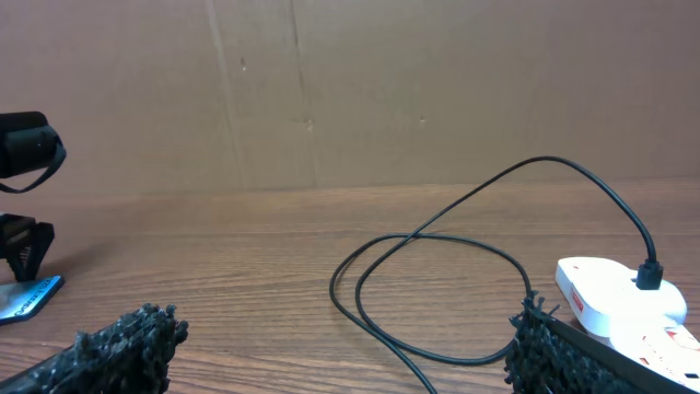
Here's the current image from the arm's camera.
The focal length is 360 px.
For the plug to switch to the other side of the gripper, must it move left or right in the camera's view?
left
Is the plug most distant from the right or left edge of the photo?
left
